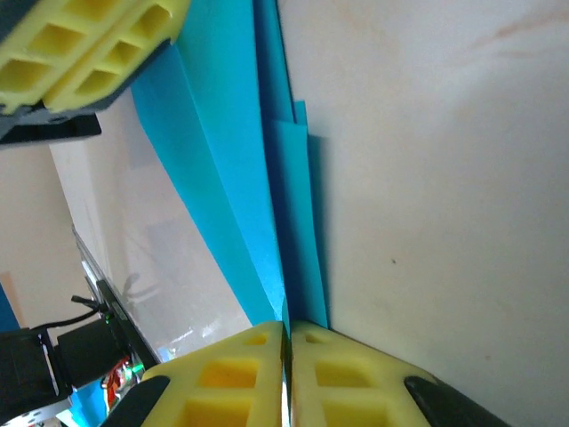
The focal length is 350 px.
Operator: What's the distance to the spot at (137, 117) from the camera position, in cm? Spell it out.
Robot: Sixteen centimetres
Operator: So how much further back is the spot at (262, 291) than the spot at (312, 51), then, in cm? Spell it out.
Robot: Four centimetres
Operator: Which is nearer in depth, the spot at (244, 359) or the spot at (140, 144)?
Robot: The spot at (244, 359)
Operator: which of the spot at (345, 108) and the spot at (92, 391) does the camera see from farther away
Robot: The spot at (92, 391)
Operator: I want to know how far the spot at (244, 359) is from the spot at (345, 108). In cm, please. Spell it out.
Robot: Five centimetres
